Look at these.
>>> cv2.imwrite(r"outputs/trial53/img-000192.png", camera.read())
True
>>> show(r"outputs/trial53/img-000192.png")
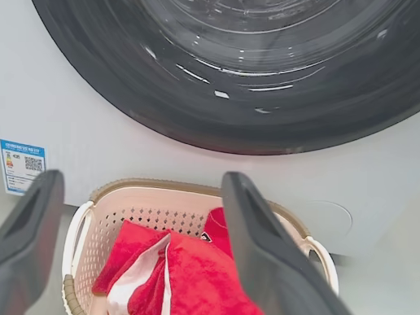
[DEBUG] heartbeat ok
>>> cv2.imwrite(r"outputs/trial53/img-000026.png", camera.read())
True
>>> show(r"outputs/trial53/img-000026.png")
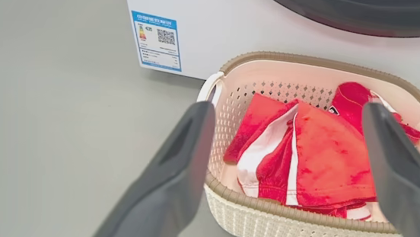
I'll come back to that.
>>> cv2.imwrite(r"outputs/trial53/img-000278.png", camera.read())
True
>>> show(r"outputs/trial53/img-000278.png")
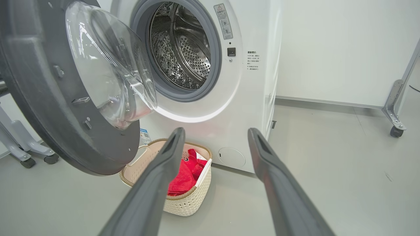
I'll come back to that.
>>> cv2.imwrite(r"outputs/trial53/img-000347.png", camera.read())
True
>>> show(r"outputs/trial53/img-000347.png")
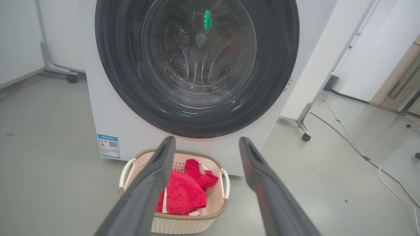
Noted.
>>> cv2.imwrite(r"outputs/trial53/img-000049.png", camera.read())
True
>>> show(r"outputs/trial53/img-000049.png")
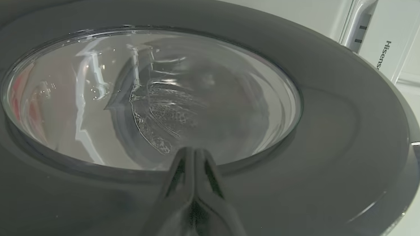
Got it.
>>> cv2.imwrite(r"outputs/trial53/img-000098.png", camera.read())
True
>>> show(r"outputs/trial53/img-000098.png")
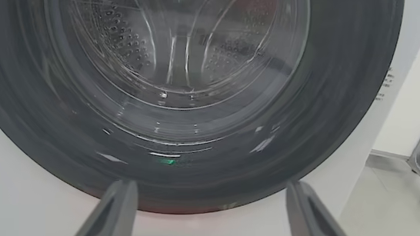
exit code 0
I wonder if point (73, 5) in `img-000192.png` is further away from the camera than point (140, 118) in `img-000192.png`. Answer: no
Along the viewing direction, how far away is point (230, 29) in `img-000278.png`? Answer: Somewhere near 37.0 centimetres.
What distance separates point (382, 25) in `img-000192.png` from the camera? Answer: Its depth is about 35.4 centimetres.
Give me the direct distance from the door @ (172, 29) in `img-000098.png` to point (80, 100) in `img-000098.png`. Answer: About 12.4 centimetres.
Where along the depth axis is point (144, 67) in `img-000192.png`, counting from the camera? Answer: It's 36.5 centimetres away.
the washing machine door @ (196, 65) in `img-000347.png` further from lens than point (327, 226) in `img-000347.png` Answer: no
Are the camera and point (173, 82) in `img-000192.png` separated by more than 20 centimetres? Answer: yes
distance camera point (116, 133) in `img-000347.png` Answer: Roughly 47.7 centimetres from the viewpoint.
